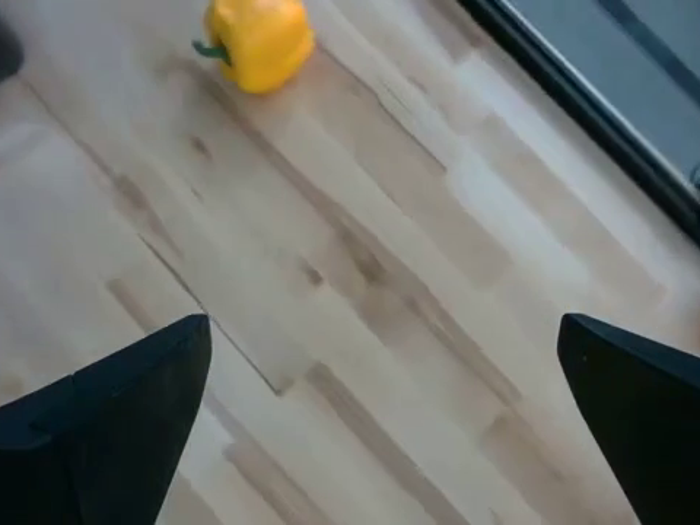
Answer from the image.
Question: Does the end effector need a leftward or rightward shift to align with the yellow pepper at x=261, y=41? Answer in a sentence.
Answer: The side of the gripper that the yellow pepper at x=261, y=41 is on is the left.

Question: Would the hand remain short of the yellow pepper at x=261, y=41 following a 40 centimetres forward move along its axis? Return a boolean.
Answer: False

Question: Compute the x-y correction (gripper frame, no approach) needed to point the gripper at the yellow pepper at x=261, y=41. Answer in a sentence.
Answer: In the end effector's frame, pointing the fingers straight at the yellow pepper at x=261, y=41 calls for a shift of 8.1 centimetres to the left and 8.7 centimetres up.

